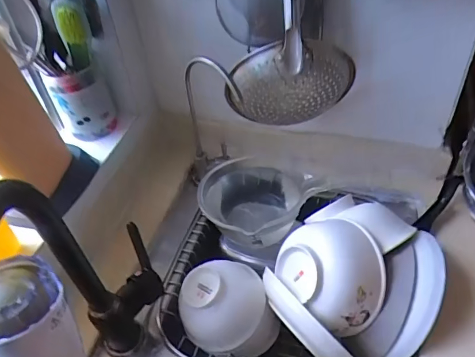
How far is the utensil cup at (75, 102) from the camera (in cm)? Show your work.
Endpoints: (41, 73), (114, 129)
Physical size ~ 14.3 cm
Apparent size = sqrt((114 - 41)**2 + (129 - 73)**2) = 92 px
Focal length ~ 430 px
Depth = focal length * physical size / apparent size = 430 * 14.3 / 92 = 66.8 cm
